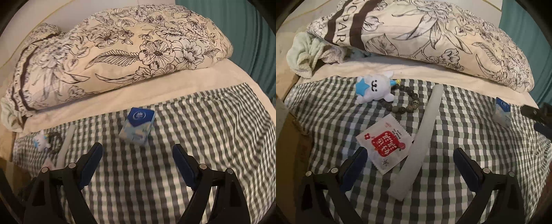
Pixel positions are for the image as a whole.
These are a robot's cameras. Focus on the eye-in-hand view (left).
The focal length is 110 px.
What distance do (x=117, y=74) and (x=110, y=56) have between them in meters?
0.051

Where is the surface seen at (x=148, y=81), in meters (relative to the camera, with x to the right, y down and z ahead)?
(0.031, -0.105, 0.310)

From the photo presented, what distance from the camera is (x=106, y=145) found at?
0.678 ft

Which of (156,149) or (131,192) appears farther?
(156,149)

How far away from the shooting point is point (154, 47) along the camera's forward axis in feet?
0.786

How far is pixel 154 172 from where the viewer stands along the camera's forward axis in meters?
0.161

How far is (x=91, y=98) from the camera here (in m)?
0.311

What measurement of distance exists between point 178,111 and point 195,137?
2.67 inches

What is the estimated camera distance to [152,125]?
217mm

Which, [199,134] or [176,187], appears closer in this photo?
[176,187]

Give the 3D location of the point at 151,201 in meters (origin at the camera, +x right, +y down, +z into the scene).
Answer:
(0.022, 0.140, 0.131)

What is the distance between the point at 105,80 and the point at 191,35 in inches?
12.62

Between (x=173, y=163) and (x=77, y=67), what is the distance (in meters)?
0.294

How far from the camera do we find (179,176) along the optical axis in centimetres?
14.9

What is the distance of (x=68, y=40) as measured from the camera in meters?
0.217

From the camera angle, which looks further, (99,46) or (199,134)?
(99,46)

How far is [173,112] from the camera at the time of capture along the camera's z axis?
219mm
